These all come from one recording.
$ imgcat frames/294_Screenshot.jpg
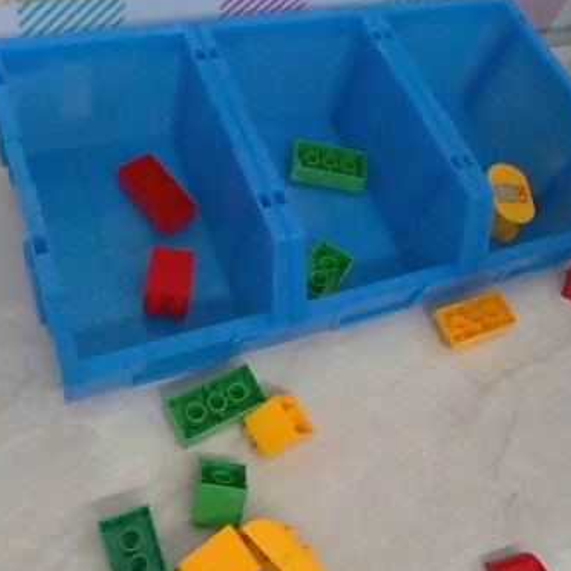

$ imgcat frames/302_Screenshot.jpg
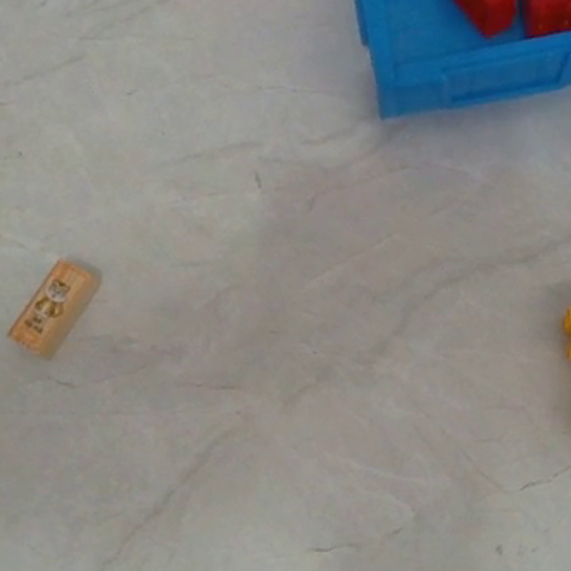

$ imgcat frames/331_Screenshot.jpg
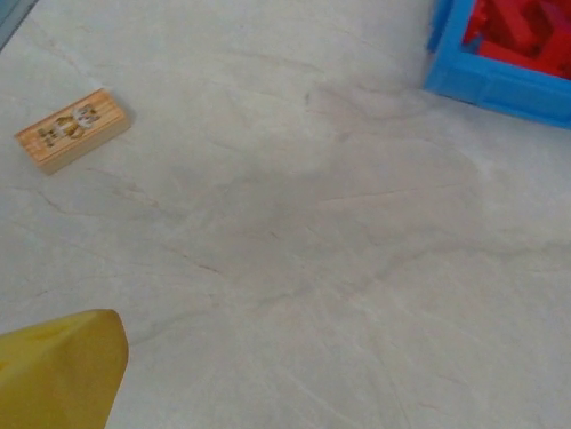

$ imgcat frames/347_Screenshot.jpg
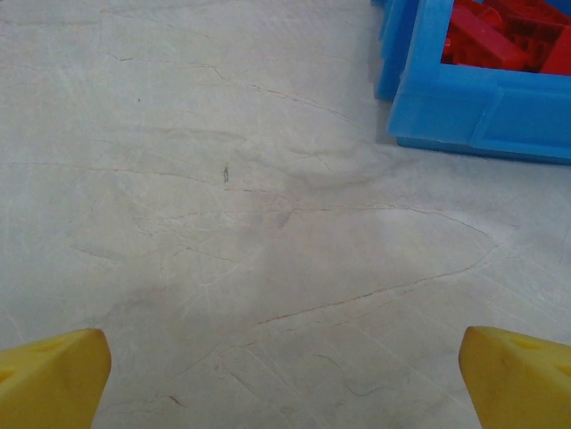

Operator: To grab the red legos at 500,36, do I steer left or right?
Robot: right
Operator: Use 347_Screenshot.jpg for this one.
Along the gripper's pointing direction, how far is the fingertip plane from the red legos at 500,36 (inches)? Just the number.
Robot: 6.6
